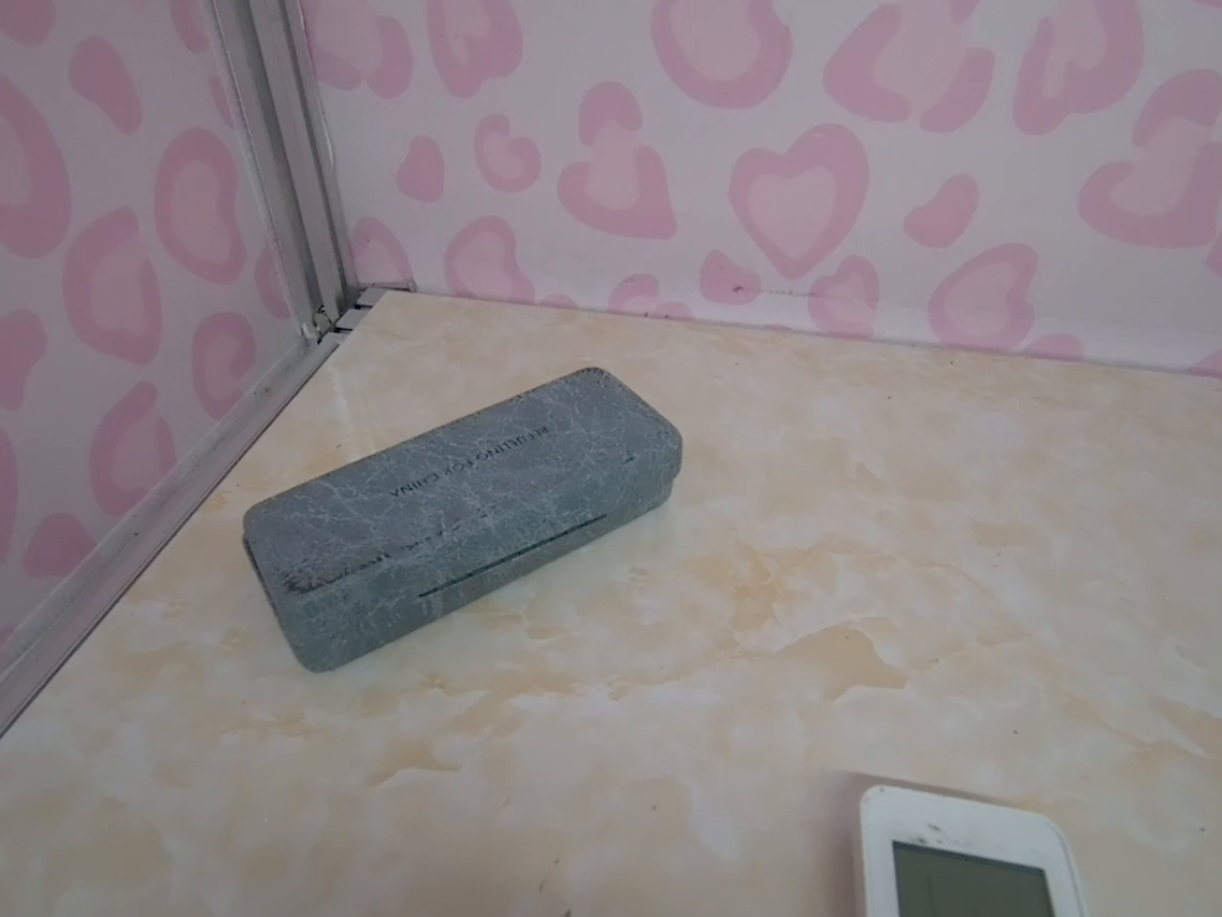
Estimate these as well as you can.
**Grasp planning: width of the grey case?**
Looks like 2.6 inches.

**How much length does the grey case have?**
Estimated 6.2 inches.

